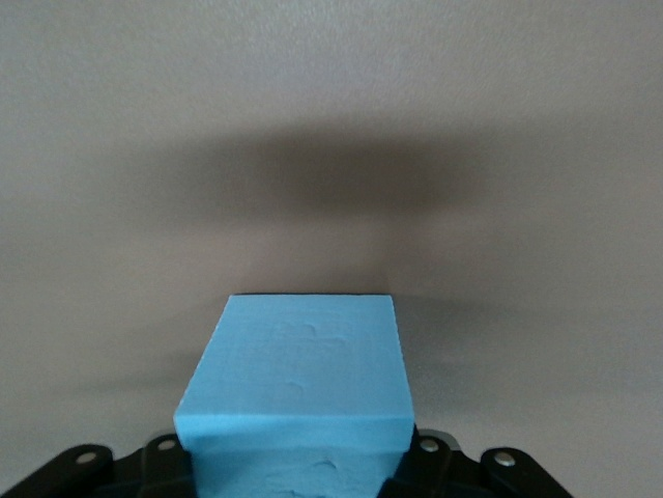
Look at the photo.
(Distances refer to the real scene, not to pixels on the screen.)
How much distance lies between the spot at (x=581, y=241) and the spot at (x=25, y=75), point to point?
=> They're about 0.192 m apart.
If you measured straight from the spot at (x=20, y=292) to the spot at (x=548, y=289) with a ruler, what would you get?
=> They're about 0.208 m apart.
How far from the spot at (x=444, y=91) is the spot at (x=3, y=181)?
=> 0.154 m or so.
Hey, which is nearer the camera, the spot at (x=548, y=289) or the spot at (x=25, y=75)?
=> Going with the spot at (x=25, y=75).
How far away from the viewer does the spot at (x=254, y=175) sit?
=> It's 0.136 m away.
